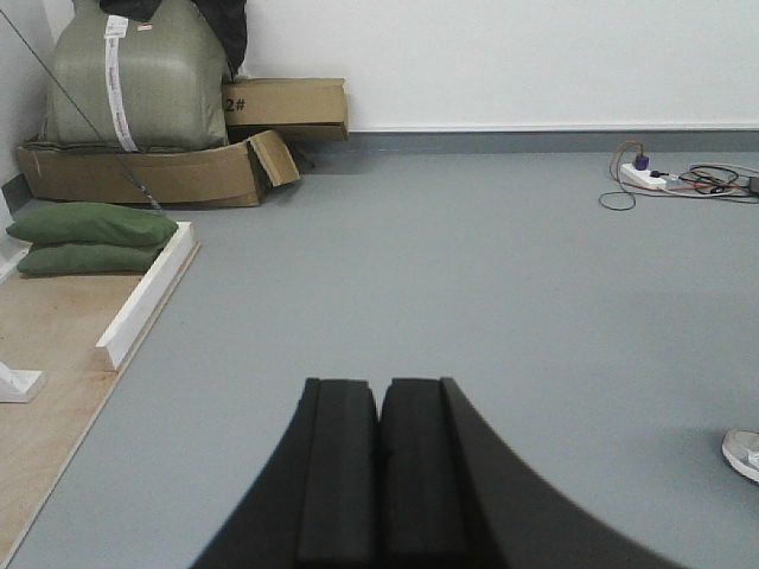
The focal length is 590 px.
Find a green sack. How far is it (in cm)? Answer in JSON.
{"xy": [109, 224], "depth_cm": 179.7}
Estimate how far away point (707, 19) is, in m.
2.386
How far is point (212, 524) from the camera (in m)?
1.117
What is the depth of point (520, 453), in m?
1.241
